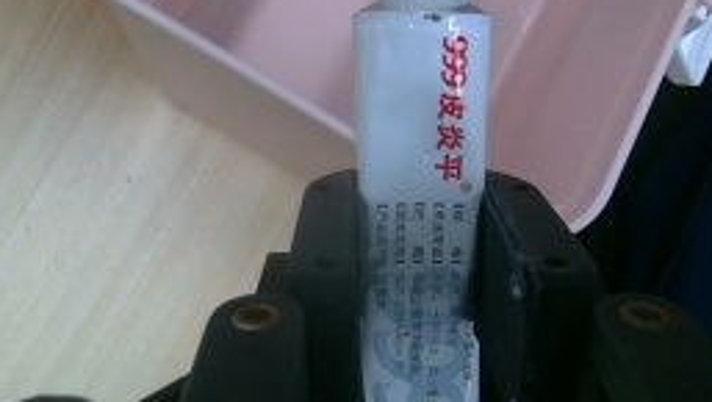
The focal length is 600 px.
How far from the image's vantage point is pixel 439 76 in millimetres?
93

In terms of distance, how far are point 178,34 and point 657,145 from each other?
335 mm

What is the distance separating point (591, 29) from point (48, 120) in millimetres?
227

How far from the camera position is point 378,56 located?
0.308 feet

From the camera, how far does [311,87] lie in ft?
0.905

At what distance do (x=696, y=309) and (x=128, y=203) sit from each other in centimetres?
30.8

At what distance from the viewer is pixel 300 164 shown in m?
0.242

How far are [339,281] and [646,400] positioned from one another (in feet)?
0.120

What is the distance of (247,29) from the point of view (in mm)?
271

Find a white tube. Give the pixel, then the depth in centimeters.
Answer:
[422,128], 9.5 centimeters

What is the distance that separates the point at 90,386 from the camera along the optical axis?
248mm

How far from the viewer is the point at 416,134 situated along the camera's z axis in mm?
96

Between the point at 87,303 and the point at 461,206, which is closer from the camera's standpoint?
the point at 461,206

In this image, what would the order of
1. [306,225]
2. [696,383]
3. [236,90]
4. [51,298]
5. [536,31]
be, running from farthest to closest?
[536,31]
[51,298]
[236,90]
[306,225]
[696,383]

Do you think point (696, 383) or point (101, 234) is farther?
point (101, 234)

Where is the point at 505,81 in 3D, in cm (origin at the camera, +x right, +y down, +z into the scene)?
(7.4, -5.9, 29.4)

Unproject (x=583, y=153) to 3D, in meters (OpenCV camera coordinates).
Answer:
(0.071, -0.015, 0.187)

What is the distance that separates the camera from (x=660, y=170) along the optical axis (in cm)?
37.5
